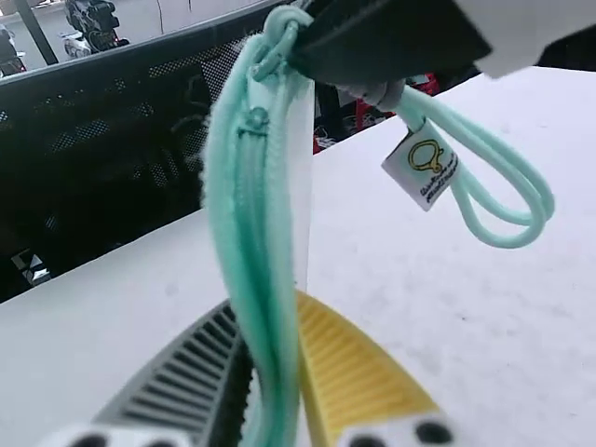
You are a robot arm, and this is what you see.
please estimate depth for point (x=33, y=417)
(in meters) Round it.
The depth is 0.30 m.
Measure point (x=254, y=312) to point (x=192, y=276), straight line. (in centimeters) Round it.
Close to 30 cm.
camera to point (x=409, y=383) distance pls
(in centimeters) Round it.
About 9 cm from the camera.
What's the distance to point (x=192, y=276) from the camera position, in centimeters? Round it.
It's roughly 40 cm from the lens.
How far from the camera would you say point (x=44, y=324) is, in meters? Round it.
I'd say 0.39 m.
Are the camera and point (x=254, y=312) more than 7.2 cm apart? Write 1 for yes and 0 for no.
1
